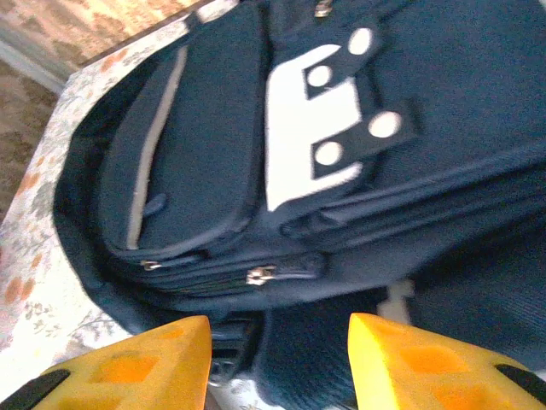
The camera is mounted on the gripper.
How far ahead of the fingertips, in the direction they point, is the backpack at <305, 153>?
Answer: Around 11.5 centimeters to go.
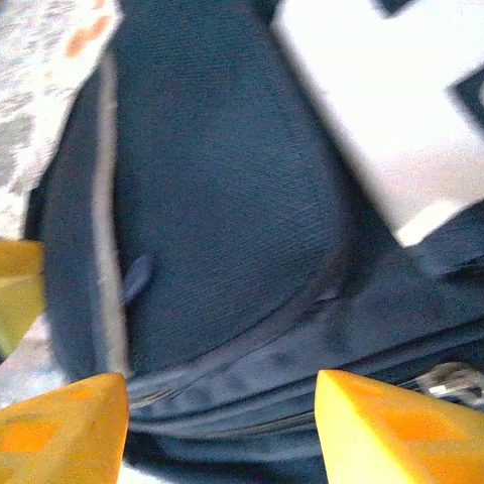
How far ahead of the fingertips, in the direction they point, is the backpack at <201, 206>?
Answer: Around 7.9 centimeters to go.
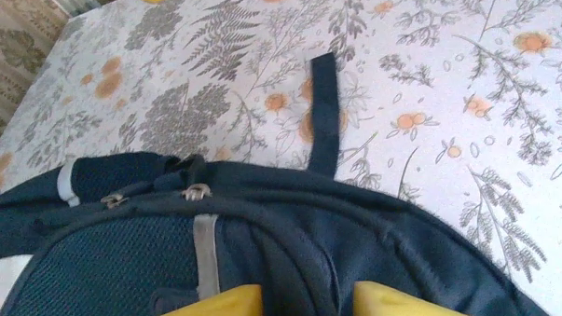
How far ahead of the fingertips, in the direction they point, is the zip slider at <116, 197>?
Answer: Around 10.6 centimeters to go.
